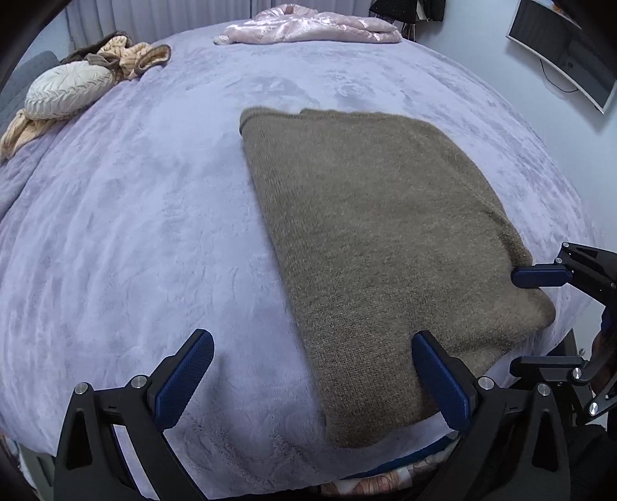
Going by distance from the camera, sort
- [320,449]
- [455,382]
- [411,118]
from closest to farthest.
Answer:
1. [455,382]
2. [320,449]
3. [411,118]

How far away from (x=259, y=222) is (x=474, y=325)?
6.59 inches

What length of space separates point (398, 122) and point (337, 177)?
0.133 meters

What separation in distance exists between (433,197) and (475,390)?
5.68 inches

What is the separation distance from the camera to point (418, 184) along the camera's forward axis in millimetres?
168

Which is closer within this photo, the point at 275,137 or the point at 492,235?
the point at 492,235

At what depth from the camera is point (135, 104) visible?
28.2 cm

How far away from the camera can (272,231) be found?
0.143 m

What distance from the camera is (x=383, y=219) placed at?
0.469 feet

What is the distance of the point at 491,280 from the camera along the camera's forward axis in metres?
0.129

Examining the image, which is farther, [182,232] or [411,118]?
[411,118]

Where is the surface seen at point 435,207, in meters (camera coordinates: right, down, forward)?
(0.092, -0.041, 0.156)

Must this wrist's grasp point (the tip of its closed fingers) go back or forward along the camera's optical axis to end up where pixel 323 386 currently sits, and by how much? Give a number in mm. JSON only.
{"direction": "back", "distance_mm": 25}

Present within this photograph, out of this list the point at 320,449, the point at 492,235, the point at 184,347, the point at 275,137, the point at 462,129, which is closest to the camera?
the point at 184,347

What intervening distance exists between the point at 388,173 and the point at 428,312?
0.366 ft

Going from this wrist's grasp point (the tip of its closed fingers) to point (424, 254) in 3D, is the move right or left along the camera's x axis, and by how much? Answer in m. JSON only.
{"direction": "right", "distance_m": 0.069}

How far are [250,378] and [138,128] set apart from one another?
386 mm

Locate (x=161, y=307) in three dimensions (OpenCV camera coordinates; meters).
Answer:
(-0.106, 0.032, 0.144)

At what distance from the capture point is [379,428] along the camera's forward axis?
0.093 metres

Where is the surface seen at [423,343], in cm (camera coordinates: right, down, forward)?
(5.2, 3.7, 9.7)

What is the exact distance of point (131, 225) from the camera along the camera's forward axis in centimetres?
17.5

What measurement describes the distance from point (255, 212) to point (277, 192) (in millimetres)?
45

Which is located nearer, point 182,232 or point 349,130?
point 182,232

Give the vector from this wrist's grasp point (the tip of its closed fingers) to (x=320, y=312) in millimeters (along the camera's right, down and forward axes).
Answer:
(5, -10, -14)

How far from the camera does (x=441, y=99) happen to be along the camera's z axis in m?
0.346

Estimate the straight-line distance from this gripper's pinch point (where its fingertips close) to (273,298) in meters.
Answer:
0.035

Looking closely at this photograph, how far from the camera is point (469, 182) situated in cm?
17.5
